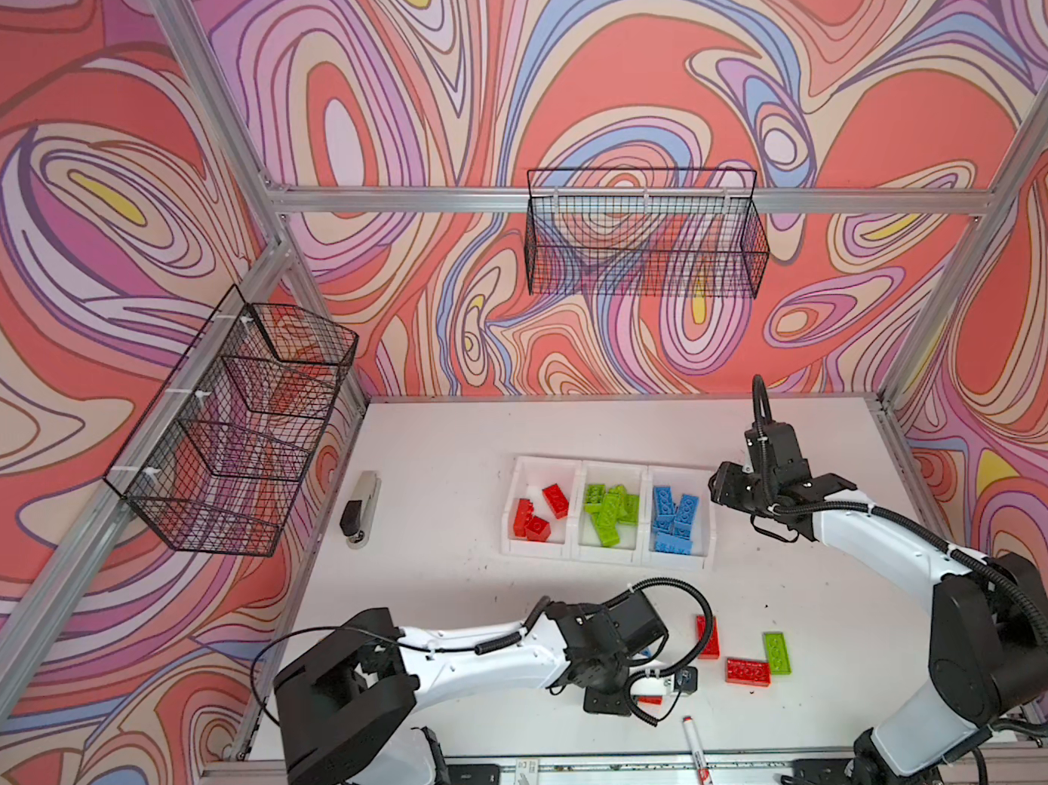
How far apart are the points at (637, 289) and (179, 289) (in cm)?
73.1
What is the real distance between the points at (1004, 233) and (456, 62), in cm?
92.6
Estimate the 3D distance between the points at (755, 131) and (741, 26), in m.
0.144
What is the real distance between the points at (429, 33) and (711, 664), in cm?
101.1
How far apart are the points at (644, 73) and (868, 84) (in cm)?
33.4
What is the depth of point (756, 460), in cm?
74.3
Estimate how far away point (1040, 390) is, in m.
0.850
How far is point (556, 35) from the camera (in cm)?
78.4
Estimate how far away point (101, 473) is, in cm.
58.6
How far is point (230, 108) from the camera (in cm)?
81.1
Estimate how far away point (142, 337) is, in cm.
68.1
